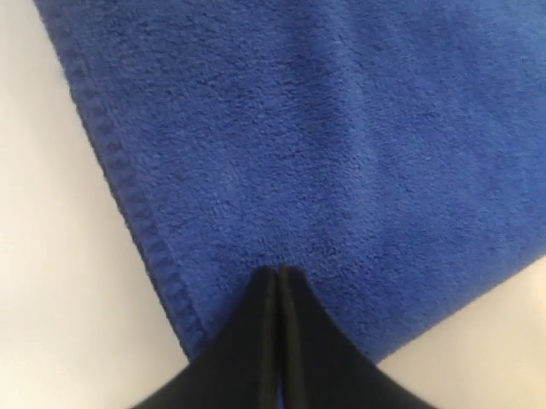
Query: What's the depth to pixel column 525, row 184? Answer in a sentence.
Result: Its depth is about 16 centimetres.
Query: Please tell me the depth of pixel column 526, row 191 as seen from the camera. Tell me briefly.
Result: 16 centimetres or so.
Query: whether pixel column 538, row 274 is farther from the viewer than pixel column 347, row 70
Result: yes
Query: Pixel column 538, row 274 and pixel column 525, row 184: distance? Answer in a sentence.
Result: I'd say 5 centimetres.
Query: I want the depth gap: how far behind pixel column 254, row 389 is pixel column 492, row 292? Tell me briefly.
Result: Looks like 11 centimetres.
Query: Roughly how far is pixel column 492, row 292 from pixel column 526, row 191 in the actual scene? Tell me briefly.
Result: 5 centimetres
